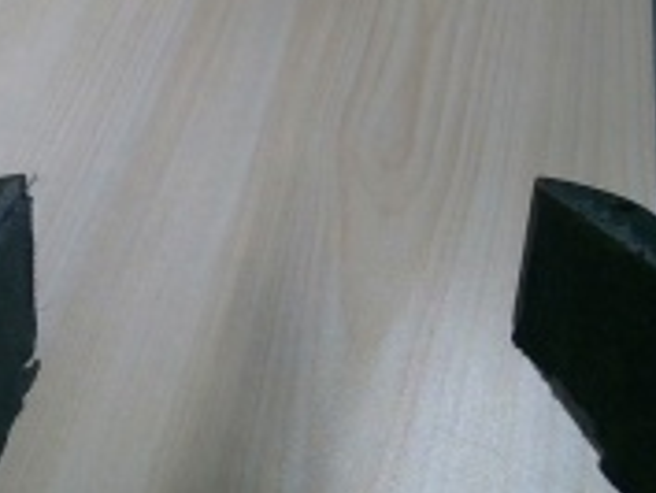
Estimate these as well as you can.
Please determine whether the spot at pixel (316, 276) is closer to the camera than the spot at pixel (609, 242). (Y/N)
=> N
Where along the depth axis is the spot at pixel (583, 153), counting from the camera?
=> Roughly 0.228 meters.
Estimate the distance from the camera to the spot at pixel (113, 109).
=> 0.202 meters or so.
